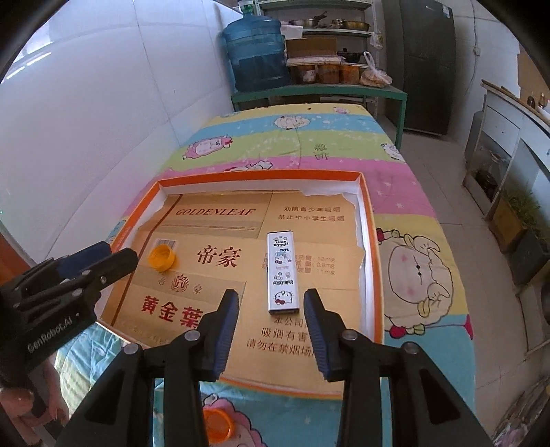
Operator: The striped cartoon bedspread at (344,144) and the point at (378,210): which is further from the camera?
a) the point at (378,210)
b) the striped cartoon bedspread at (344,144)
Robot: b) the striped cartoon bedspread at (344,144)
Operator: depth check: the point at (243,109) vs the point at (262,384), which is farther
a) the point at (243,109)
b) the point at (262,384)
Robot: a) the point at (243,109)
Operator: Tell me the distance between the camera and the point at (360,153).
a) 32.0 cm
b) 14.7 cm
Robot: a) 32.0 cm
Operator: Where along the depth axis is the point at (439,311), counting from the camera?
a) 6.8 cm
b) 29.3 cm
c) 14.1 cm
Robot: c) 14.1 cm
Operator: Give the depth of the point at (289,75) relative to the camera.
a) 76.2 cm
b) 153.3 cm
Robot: a) 76.2 cm
